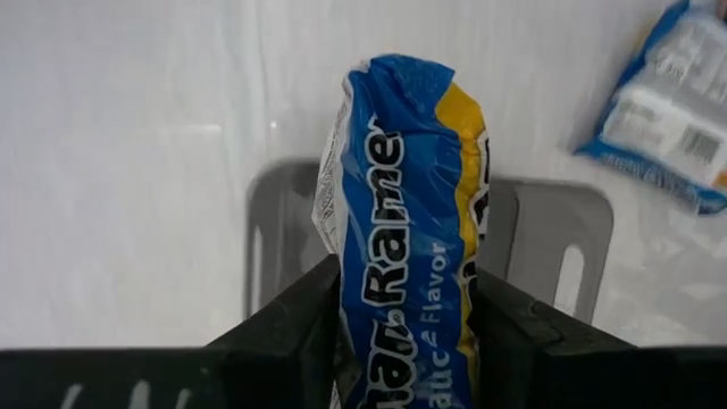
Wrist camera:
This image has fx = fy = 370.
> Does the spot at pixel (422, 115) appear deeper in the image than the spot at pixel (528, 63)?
No
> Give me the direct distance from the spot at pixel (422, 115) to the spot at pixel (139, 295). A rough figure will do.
276 mm
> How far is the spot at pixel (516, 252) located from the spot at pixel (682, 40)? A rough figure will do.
180 mm
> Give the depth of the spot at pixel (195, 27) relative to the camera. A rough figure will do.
239 mm
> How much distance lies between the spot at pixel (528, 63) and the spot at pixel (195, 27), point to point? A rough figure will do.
230 mm
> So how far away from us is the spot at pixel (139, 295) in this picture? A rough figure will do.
268 mm
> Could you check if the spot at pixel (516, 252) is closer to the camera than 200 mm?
No
